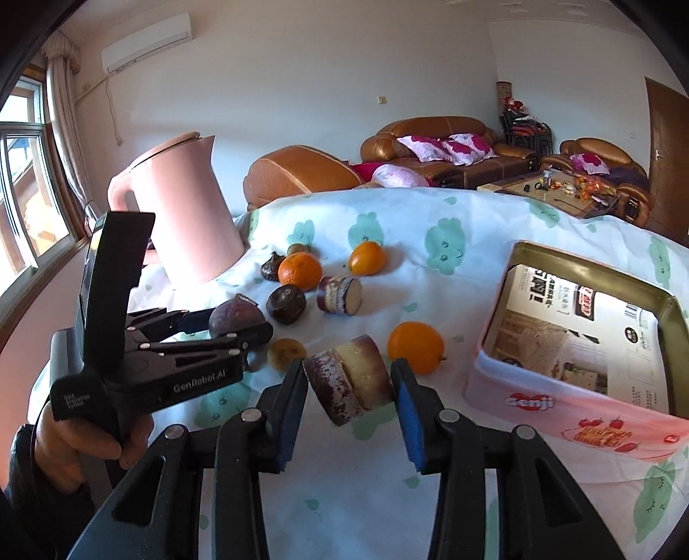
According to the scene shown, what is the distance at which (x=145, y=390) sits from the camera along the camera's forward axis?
0.306 ft

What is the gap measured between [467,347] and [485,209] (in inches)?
6.12

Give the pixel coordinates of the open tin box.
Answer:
(576, 344)

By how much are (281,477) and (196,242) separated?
0.322 m

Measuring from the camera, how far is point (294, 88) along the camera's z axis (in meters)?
1.767

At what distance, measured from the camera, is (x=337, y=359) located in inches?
3.99

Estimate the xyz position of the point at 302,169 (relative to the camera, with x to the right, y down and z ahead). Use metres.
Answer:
(-0.211, -0.594, 1.117)

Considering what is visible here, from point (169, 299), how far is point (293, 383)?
13.65 inches

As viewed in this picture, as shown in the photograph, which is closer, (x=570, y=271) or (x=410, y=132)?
(x=570, y=271)

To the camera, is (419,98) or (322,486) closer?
(322,486)

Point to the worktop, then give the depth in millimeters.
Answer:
(430, 495), 107 millimeters

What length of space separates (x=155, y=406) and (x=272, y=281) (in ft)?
0.733

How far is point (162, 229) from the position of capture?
0.299m

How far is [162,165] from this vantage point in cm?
25.1

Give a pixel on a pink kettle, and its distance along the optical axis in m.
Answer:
(185, 210), 0.298 m

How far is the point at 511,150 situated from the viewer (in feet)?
8.036

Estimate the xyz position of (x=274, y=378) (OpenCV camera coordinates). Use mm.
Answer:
(-57, 64, 194)

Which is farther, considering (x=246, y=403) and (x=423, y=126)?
(x=423, y=126)

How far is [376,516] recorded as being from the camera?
0.104 metres

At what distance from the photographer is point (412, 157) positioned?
209.0cm
